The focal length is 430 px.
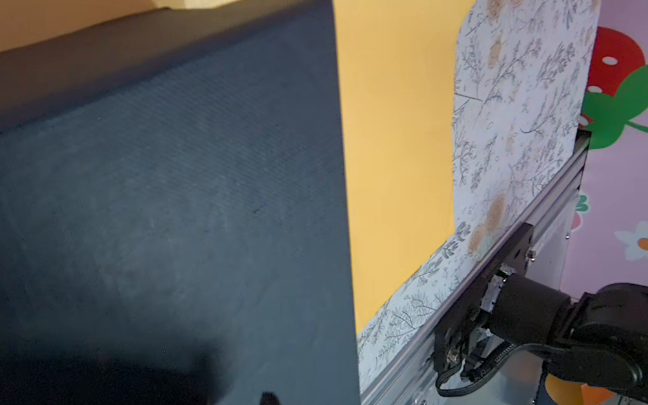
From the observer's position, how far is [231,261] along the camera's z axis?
0.091 meters

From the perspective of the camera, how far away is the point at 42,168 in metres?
0.055

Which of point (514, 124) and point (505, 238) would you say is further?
point (505, 238)

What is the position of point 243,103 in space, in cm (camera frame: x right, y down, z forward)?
(-1.6, -1.8, 8.1)

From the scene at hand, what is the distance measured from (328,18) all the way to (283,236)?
1.83 inches

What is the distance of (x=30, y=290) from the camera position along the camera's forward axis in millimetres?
59

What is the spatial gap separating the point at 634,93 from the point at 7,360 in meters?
0.712

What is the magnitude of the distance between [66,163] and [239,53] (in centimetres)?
3.6

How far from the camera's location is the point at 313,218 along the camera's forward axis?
0.108m

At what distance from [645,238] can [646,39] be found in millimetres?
246

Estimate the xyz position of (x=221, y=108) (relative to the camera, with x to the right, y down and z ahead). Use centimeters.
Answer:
(-1.9, -1.6, 7.7)

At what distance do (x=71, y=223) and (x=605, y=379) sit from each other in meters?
0.468

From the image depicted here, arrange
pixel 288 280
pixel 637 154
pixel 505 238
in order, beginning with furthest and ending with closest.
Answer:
pixel 637 154, pixel 505 238, pixel 288 280

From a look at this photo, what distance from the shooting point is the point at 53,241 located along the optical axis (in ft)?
0.196

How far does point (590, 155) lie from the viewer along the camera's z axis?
0.672m

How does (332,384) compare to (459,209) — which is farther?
(459,209)

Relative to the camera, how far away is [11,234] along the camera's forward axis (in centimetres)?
5.5

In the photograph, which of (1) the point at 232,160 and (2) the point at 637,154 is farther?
(2) the point at 637,154

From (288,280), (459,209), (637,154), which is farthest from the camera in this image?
(637,154)

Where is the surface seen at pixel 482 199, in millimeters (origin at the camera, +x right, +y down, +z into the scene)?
(133, -5, 418)

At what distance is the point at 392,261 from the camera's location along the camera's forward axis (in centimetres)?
31.5

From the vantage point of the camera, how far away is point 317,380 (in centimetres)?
13.1

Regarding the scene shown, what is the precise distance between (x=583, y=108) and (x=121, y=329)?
0.702 m
